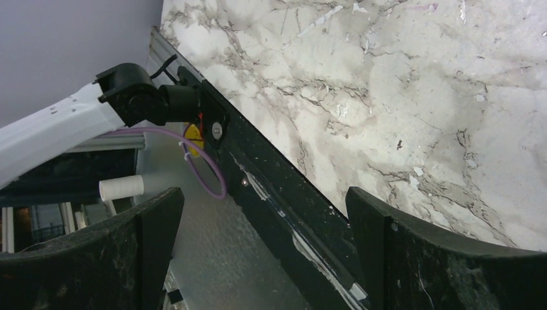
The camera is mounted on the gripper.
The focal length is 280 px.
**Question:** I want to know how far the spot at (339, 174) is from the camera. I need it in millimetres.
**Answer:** It's roughly 286 millimetres from the lens.

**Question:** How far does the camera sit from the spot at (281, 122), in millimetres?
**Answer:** It's 346 millimetres away.

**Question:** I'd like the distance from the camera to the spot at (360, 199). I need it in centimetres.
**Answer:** 12.5 centimetres, roughly.

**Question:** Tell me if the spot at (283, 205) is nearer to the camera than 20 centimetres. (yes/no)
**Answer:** no

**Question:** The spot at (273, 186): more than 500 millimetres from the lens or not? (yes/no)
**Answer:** no

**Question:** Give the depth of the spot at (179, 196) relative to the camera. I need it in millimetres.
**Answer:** I'd estimate 145 millimetres.

